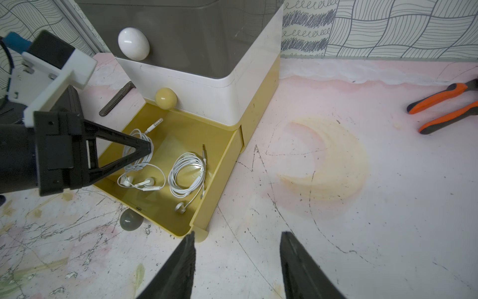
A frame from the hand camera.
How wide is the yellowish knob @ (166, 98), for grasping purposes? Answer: 1.1 in.
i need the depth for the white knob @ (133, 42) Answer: 6.7 in.
